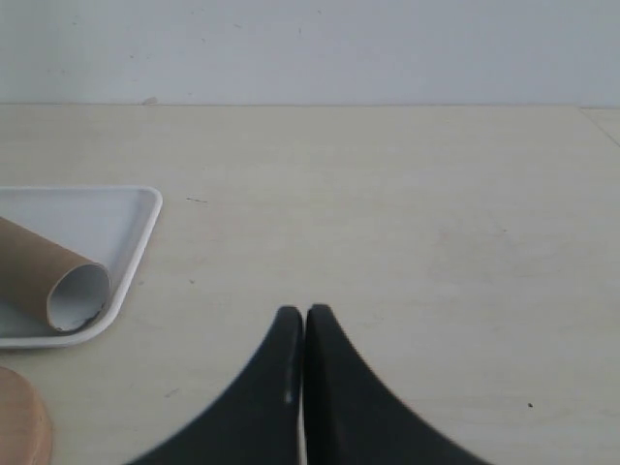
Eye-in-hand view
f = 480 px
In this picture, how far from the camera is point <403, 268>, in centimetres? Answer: 39.0 centimetres
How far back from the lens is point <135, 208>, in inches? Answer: 18.0 inches
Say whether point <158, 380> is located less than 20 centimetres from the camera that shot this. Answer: no
